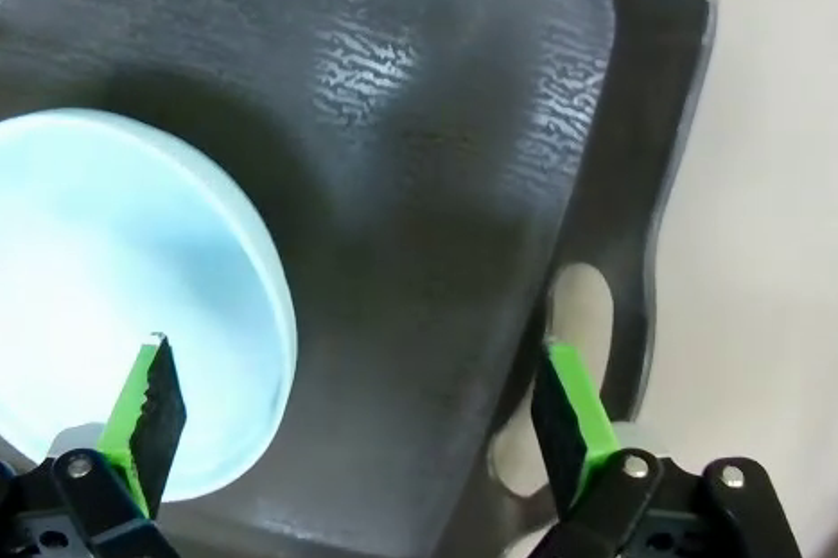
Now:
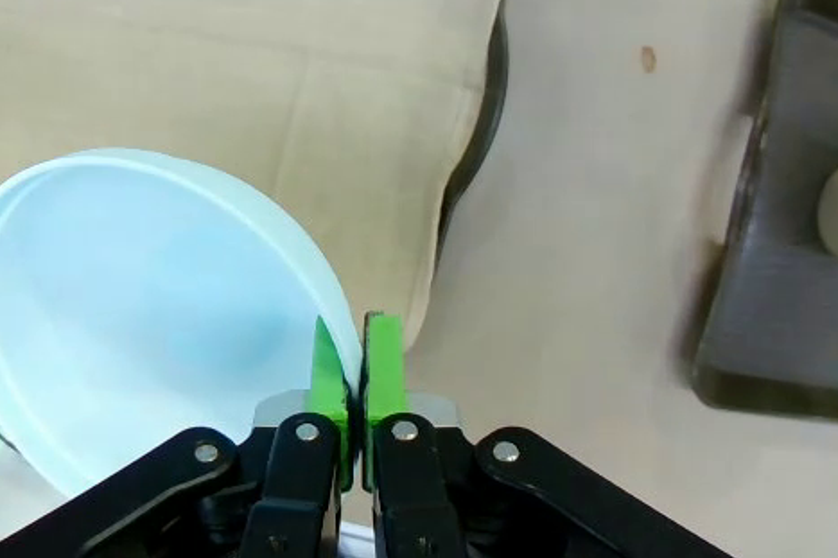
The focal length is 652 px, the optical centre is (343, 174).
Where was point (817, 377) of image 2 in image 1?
out of view
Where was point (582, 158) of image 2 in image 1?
[724, 427]
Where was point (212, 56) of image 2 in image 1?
hidden
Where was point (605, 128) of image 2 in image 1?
[770, 383]
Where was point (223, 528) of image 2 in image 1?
on the gripper
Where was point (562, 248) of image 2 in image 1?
hidden
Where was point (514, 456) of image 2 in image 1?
on the gripper
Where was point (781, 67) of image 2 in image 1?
out of view
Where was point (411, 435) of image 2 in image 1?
on the gripper
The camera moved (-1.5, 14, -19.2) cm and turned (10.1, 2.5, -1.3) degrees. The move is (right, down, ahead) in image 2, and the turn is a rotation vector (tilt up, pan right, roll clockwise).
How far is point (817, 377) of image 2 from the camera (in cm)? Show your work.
Same point in image 1: out of view, so can't triangulate
Depth by eye ≈ 36.9 cm
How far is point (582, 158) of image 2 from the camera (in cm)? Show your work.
Same point in image 1: (724, 427)
Lens distortion: too large to triangulate
Depth by eye ≈ 37.9 cm
